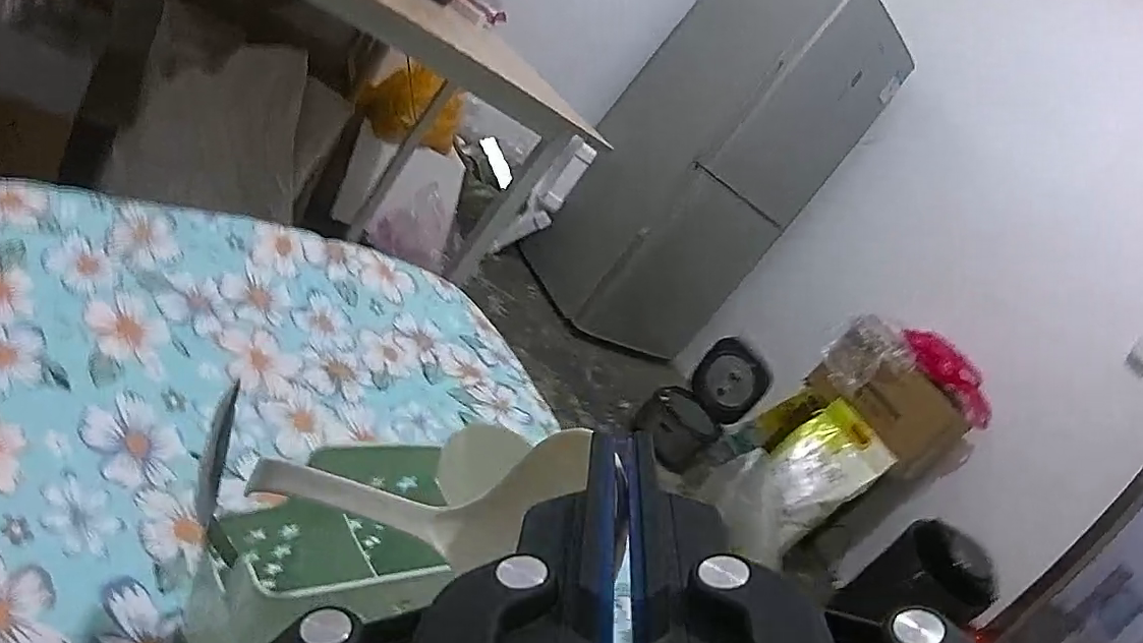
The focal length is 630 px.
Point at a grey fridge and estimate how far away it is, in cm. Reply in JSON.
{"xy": [721, 179], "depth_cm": 211.8}
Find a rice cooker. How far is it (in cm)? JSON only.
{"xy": [721, 373], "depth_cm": 202.5}
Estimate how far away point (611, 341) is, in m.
2.392
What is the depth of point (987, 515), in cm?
172.5
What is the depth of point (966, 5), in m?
2.219
